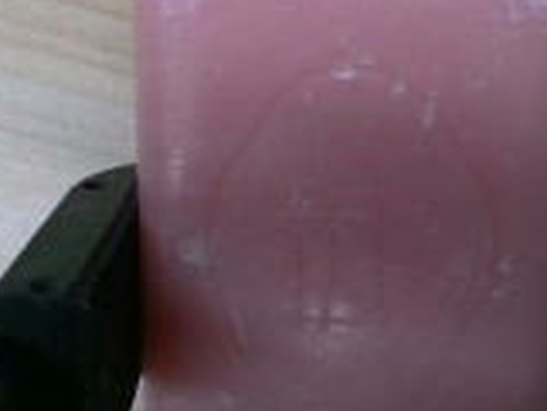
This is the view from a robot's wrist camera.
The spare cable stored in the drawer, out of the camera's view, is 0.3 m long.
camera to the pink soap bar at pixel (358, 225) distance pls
Approx. 3.1 in.

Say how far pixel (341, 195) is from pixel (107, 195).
Approx. 1.2 in.

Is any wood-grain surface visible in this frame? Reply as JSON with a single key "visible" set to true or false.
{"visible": true}

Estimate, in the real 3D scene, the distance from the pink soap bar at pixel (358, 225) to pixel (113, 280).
Approx. 1.0 in.

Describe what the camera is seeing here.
A close-up of a smooth pink block with a faint oval outline and line marks on its face, next to a black gripper finger on the left, with a pale wood-grain surface behind.

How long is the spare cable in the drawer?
The spare cable is 0.3 m long.

